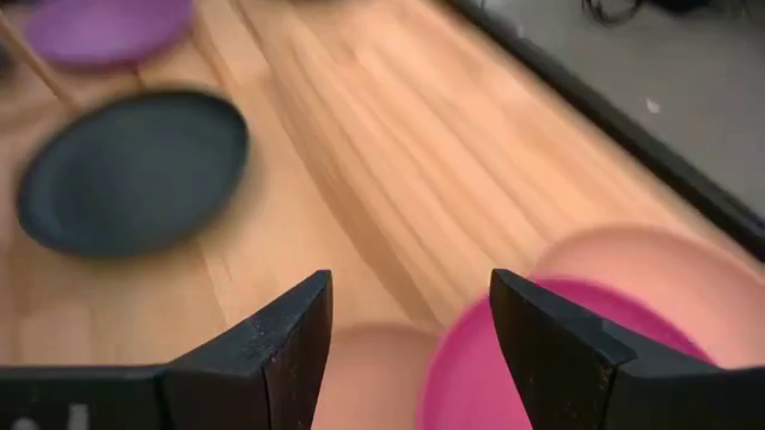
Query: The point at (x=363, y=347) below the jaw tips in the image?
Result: Yep.
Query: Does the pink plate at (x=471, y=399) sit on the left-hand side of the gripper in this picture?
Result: Nope
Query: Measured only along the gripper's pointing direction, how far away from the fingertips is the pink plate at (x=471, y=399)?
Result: Around 0.077 m to go.
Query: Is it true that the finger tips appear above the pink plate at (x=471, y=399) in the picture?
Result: Yep.
